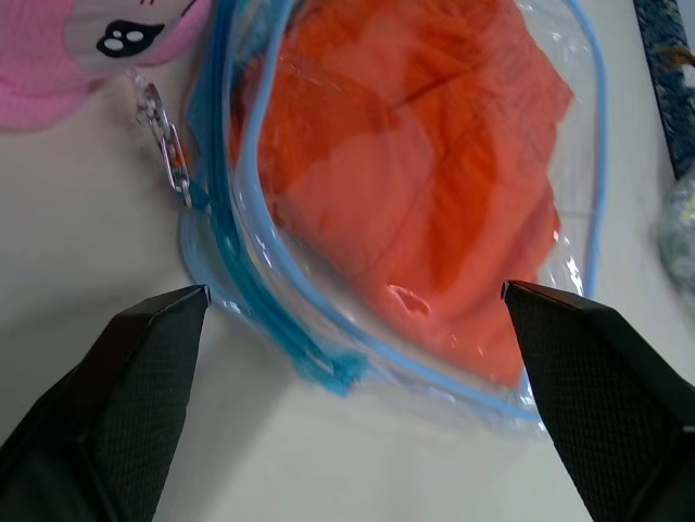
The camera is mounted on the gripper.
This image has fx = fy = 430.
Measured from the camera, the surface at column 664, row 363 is 63 millimetres away.
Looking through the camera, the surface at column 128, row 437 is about 63 millimetres away.
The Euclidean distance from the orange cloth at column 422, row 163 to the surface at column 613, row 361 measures 115 millimetres.
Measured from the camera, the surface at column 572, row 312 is 76 millimetres away.
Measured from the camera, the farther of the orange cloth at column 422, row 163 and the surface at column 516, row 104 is the surface at column 516, row 104.
